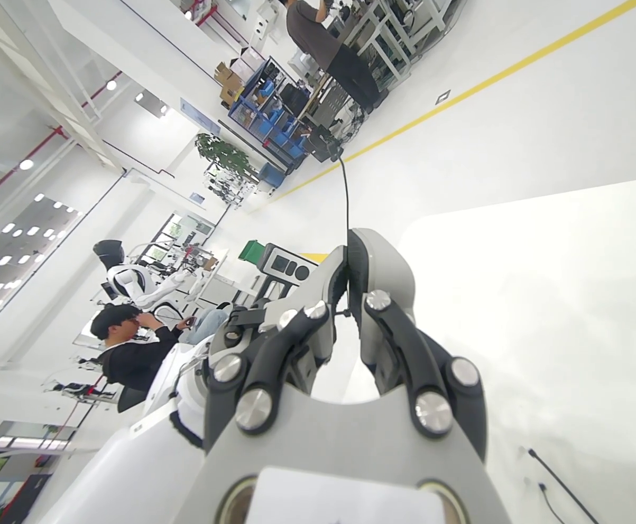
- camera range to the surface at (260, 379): 3in
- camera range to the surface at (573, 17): 47in
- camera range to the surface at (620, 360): 7in
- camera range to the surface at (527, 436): 8in
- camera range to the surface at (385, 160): 88in
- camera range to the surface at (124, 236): 238in
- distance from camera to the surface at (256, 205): 232in
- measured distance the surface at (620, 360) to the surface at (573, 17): 95in
